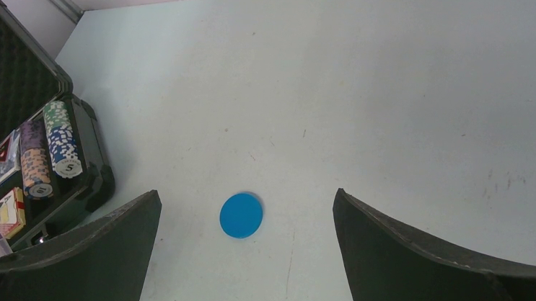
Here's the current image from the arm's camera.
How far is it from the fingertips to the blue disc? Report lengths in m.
0.200
